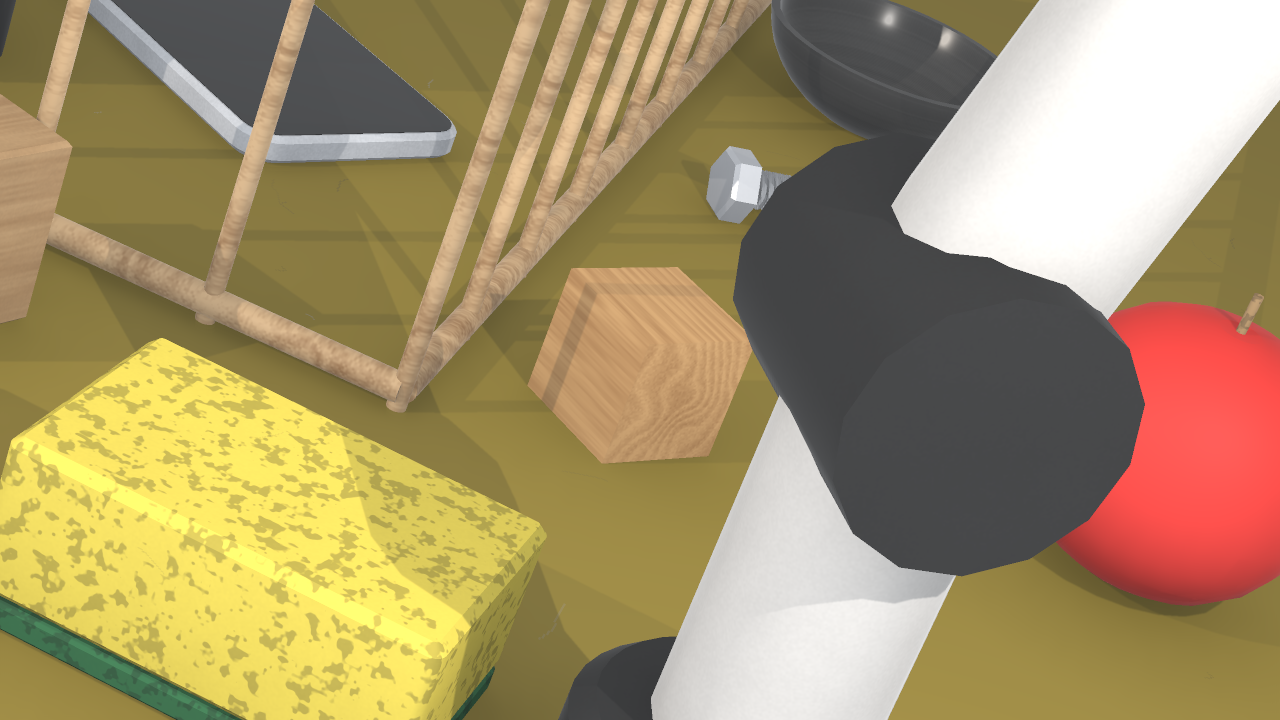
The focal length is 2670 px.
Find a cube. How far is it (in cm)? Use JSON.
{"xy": [640, 363], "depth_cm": 61.1}
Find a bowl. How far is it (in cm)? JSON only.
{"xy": [882, 56], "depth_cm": 91.5}
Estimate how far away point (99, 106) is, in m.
0.697
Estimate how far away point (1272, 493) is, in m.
0.619
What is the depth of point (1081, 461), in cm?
42.8
